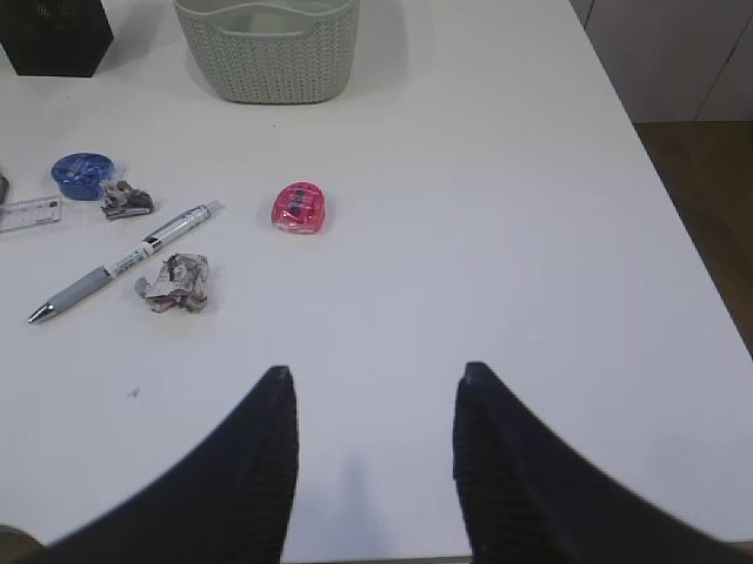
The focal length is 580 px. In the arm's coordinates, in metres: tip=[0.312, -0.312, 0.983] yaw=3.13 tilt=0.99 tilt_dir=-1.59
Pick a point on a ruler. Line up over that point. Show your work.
Ruler: at (38, 212)
Spot straight below the gripper: (359, 531)
Gap right in the image ≈ -0.237 m
Gap up in the image ≈ 0.222 m
Image right, in the arm's axes = (cos(yaw), sin(yaw)) = (cos(3.13), sin(3.13)) = (-1.000, 0.012)
Image up, in the arm's axes = (-sin(yaw), cos(yaw)) = (-0.012, -1.000)
Move = gap right * image right + gap up * image up = -0.237 * (-1.000, 0.012) + 0.222 * (-0.012, -1.000) = (0.234, -0.225) m
New position = tip + move = (0.312, -0.312) + (0.234, -0.225) = (0.546, -0.537) m
Distance to move = sqrt(0.234^2 + (-0.225)^2) = 0.325 m
Lined up before the move (within 0.02 m)? 0.325 >= 0.02, so no
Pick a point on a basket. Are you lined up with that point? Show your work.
Basket: at (284, 52)
Spot straight below the gripper: (359, 531)
Gap right in the image ≈ -0.061 m
Gap up in the image ≈ 0.355 m
Image right, in the arm's axes = (cos(yaw), sin(yaw)) = (cos(3.13), sin(3.13)) = (-1.000, 0.012)
Image up, in the arm's axes = (-sin(yaw), cos(yaw)) = (-0.012, -1.000)
Move = gap right * image right + gap up * image up = -0.061 * (-1.000, 0.012) + 0.355 * (-0.012, -1.000) = (0.057, -0.356) m
New position = tip + move = (0.312, -0.312) + (0.057, -0.356) = (0.369, -0.668) m
Distance to move = sqrt(0.057^2 + (-0.356)^2) = 0.361 m
Lined up (within 0.02 m)? 0.361 >= 0.02, so no
